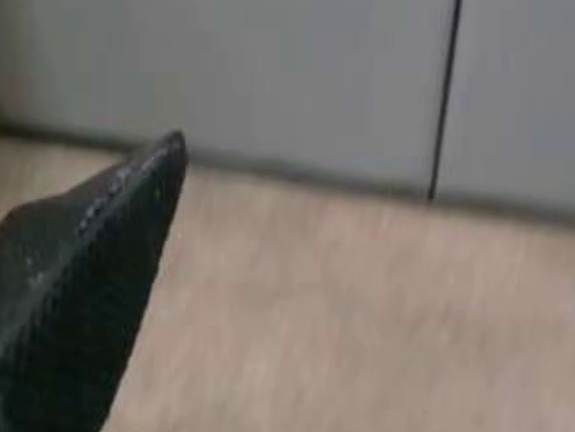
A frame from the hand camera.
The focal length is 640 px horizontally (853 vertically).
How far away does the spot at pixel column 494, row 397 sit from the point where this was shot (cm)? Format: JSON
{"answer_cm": 60.1}

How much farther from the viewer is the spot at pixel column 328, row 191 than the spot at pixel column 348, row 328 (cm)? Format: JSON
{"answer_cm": 15.8}

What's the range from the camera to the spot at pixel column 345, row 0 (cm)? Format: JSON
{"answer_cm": 71.8}

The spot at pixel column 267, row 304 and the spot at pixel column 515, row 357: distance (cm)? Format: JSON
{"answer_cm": 25.5}

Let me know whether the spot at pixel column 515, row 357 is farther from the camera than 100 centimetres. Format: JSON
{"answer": false}

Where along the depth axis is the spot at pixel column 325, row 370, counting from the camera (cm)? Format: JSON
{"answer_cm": 62.3}

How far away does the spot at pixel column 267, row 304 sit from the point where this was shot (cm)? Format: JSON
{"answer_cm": 67.9}

